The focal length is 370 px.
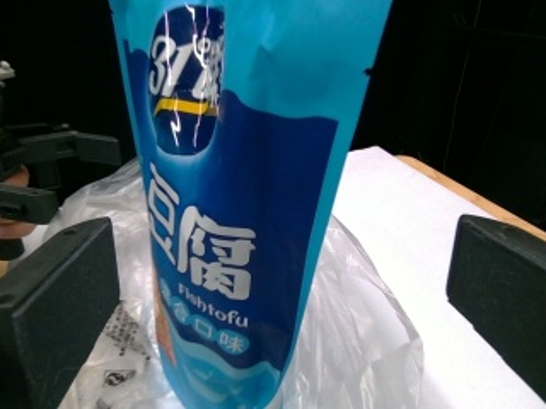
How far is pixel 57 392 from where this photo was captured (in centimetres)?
5.9

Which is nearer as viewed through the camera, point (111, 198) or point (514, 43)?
point (111, 198)

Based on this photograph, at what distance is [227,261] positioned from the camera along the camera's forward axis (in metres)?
0.141

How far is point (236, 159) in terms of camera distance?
4.79 inches

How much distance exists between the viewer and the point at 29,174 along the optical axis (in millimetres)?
311

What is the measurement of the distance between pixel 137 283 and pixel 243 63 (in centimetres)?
24.5

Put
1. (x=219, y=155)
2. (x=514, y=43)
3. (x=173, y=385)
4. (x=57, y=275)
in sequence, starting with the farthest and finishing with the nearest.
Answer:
(x=514, y=43) > (x=173, y=385) > (x=219, y=155) > (x=57, y=275)

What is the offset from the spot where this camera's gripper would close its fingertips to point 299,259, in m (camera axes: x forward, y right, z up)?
(0.017, 0.008, -0.013)

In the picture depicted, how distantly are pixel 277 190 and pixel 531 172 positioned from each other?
1.692 meters

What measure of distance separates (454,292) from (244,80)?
0.080 m

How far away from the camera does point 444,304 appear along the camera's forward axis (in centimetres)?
32.2

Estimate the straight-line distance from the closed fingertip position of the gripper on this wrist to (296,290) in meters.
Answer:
0.037

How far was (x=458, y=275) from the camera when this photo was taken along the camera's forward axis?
0.096 metres

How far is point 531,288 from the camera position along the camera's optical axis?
2.95 inches

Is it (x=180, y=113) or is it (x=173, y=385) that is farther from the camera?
(x=173, y=385)

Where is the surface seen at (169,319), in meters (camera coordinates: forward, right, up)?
(0.191, -0.054, -0.060)

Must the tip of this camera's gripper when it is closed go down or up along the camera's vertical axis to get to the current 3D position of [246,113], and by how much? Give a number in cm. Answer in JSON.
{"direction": "up", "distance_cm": 3.4}

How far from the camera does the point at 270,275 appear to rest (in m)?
0.139

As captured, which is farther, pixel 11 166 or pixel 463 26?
pixel 463 26

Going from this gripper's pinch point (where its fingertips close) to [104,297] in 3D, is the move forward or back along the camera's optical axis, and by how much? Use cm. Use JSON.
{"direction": "back", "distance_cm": 3.4}

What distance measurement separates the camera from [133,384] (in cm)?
23.7

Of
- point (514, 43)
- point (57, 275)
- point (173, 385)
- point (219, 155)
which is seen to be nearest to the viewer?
point (57, 275)

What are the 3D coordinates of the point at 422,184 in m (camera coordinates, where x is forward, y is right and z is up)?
(0.494, 0.193, 0.026)

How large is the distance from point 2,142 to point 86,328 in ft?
0.951

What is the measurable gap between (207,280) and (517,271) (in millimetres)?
105

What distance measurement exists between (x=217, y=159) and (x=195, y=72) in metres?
0.036

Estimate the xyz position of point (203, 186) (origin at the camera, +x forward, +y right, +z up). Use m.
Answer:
(0.137, -0.026, 0.007)
